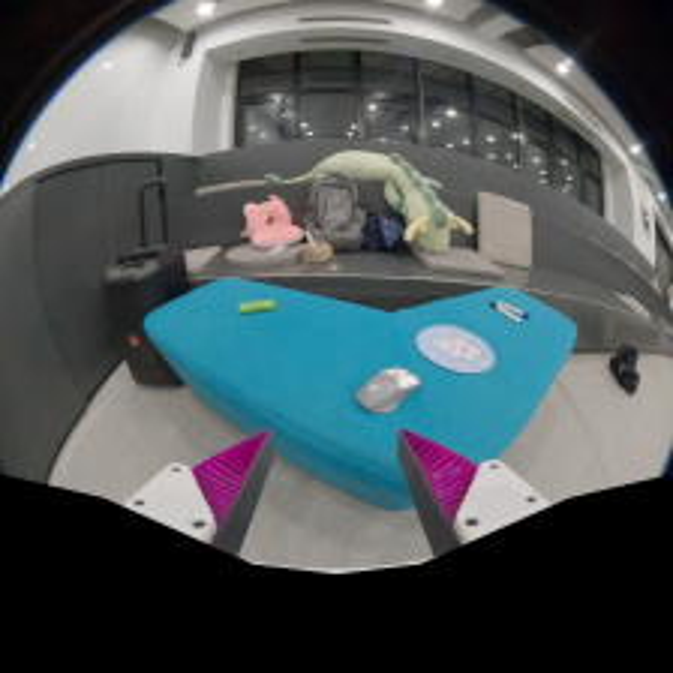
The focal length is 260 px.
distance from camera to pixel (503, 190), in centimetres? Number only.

171.2

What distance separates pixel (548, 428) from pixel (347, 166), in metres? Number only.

1.803

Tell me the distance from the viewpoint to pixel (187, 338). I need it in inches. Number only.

24.9

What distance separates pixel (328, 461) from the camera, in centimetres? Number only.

43.5

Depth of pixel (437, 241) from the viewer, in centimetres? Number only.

125.2

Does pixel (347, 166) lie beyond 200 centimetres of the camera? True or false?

false

